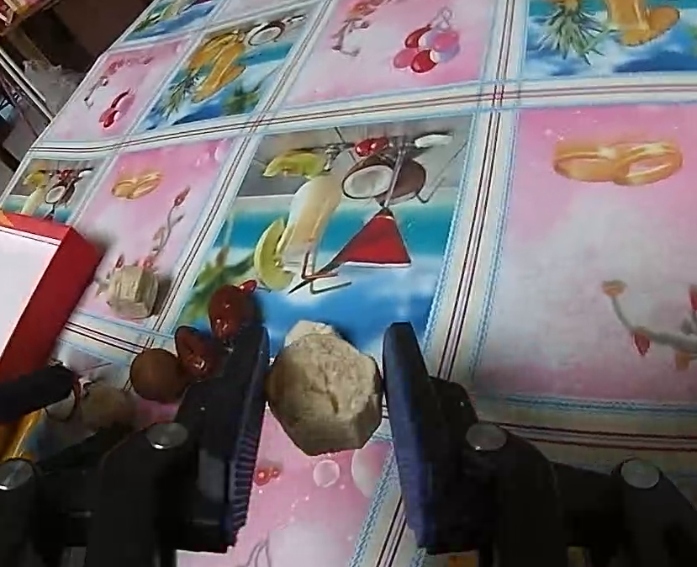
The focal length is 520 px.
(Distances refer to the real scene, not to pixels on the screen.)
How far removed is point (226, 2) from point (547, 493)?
506 millimetres

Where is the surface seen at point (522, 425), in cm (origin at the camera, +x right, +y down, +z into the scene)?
(5.5, 4.6, 15.3)

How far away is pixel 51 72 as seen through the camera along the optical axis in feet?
5.492

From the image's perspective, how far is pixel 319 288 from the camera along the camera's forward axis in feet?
0.710

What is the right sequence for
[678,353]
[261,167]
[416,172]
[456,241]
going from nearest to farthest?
1. [678,353]
2. [456,241]
3. [416,172]
4. [261,167]

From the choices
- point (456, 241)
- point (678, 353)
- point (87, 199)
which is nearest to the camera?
point (678, 353)

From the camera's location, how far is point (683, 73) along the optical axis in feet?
0.612

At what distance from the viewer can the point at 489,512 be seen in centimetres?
7.0

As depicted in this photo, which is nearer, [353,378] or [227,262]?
[353,378]

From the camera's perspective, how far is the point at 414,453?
3.29 inches

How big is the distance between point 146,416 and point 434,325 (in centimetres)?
13.3

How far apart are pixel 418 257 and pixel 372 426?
96mm

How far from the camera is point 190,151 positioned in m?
0.316

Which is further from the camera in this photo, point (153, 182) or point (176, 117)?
point (176, 117)

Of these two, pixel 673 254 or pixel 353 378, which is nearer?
pixel 353 378

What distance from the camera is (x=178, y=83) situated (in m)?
0.385

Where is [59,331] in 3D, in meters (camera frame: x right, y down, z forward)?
(-0.173, 0.034, 0.277)

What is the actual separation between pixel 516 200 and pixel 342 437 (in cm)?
12.4

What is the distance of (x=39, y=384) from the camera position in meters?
0.210

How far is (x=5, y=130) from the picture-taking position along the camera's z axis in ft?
9.976

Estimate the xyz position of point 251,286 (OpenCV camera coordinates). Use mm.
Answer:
(-44, 2, 233)

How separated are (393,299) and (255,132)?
15.3 centimetres
